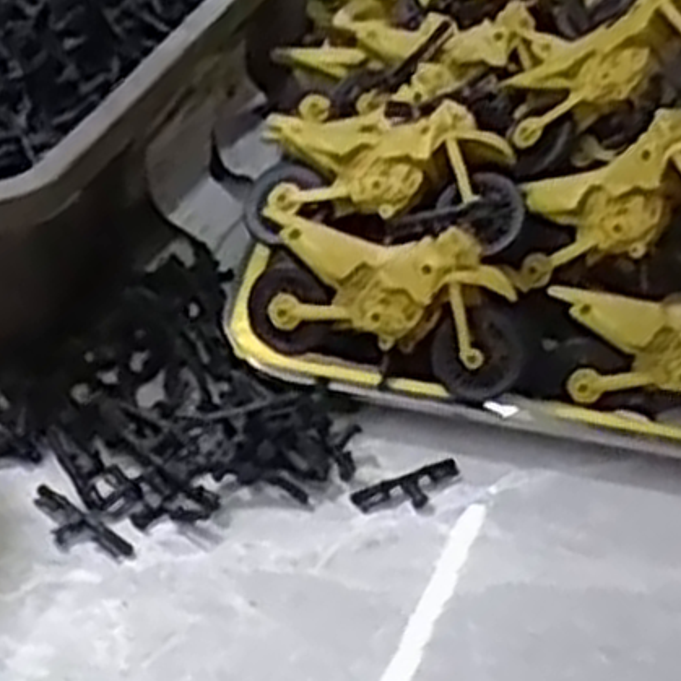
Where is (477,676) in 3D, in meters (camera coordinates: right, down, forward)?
(0.050, 0.122, 0.457)

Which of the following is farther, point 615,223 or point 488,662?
point 615,223

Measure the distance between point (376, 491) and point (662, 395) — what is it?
0.128 metres

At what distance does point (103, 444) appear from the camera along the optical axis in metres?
0.518

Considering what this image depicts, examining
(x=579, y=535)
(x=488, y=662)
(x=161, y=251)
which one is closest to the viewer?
(x=488, y=662)

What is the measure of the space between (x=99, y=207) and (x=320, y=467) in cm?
15.0

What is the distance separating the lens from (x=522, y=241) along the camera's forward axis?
1.821 ft

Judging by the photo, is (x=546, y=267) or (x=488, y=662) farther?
(x=546, y=267)

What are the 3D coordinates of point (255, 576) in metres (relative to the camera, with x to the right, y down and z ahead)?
(-0.032, 0.090, 0.484)

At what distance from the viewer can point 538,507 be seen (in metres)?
0.522

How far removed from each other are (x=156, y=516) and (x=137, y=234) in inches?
6.35

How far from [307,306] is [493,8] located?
19.0 cm

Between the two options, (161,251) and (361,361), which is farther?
(161,251)

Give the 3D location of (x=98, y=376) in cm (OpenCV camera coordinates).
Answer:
(-10.5, 1.6, 55.4)

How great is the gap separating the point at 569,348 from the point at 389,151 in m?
0.113

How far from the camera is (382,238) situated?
0.546 metres

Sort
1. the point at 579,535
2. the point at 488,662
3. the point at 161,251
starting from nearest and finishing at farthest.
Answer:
the point at 488,662 < the point at 579,535 < the point at 161,251

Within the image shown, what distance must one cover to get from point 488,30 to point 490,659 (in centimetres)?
30.6

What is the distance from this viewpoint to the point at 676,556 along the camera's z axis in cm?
51.3

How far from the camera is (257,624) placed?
46.7cm

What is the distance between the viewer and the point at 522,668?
462 millimetres

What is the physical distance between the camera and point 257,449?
51.7cm

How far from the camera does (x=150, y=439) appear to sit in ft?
1.700
